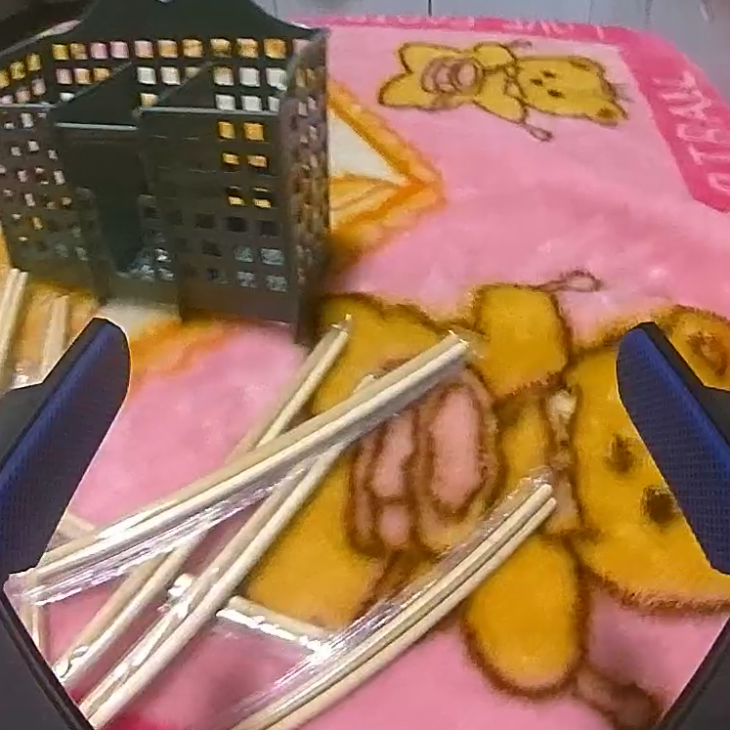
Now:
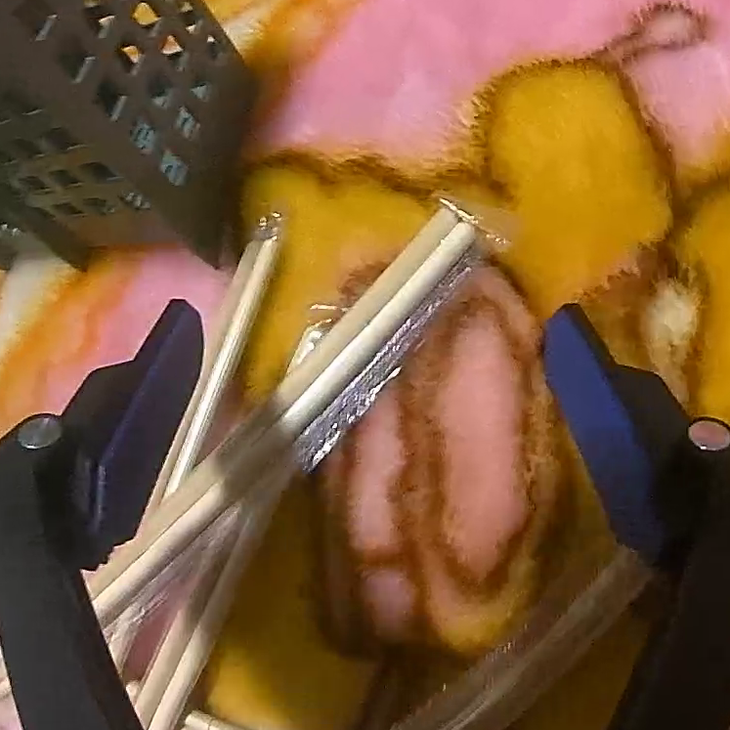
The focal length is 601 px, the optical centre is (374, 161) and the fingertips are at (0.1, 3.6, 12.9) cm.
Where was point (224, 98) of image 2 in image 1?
[321, 253]
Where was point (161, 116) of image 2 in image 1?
[305, 245]
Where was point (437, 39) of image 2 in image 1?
[452, 260]
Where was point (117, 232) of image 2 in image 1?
[224, 303]
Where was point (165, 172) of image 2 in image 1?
[299, 276]
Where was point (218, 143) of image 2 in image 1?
[315, 276]
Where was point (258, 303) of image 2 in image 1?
[330, 363]
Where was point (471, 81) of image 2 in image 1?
[470, 284]
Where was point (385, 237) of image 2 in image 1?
[412, 346]
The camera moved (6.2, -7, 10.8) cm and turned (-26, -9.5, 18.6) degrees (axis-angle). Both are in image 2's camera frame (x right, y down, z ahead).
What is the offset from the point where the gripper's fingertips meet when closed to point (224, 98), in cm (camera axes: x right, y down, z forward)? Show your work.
Match in image 1: (321, 253)
Lens distortion: small
Without the rotation = (321, 253) rotated by (26, 9.5, -18.6) degrees = (408, -26)
Shift in x = 408 - 224 = 184 px
Pixels from centre = 408 - 374 = 34 px
Depth = (focal length * move right - pixels from centre * move ahead) / shift = (601 * 6.2 - 34 * 10.8) / 184 = (3726.2 - 367.2) / 184 = 3359 / 184 = 18.3 cm
Right of the camera: about -4.7 cm
Down from the camera: about -2.0 cm
Offset = (right, down, depth) - fingertips = (-4.7, -2.0, 18.3) - (0.1, 3.6, 12.9) = (-4.8, -5.6, 5.4) cm
Between the fingers? no
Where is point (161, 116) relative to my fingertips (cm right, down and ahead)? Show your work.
Match in image 1: (305, 245)
Lens distortion: small
Without the rotation = (305, 245) rotated by (26, 9.5, -18.6) degrees = (390, -28)
Shift in x = 390 - 161 = 229 px
Pixels from centre = 390 - 374 = 16 px
Depth = (focal length * move right - pixels from centre * move ahead) / shift = (601 * 6.2 - 16 * 10.8) / 229 = (3726.2 - 172.8) / 229 = 3553.4 / 229 = 15.5 cm
Right of the camera: about -5.7 cm
Down from the camera: about -1.2 cm
Offset = (right, down, depth) - fingertips = (-5.7, -1.2, 15.5) - (0.1, 3.6, 12.9) = (-5.8, -4.8, 2.6) cm
Between the fingers? no
